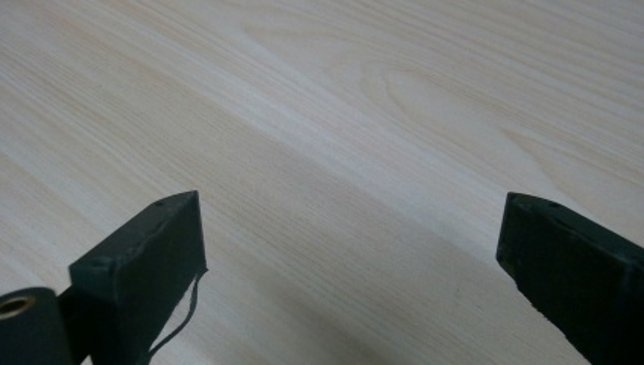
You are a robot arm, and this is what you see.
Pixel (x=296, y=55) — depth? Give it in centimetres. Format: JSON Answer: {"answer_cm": 19.0}
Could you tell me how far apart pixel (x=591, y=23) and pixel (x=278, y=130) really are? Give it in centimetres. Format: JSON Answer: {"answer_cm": 20.4}
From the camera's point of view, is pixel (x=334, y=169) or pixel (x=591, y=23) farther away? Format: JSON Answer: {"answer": "pixel (x=591, y=23)"}
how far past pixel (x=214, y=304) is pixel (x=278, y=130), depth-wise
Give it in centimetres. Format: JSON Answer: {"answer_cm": 3.5}
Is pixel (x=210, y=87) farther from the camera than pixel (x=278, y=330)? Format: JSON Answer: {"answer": true}
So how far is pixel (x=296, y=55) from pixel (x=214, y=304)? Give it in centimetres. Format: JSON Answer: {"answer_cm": 13.8}
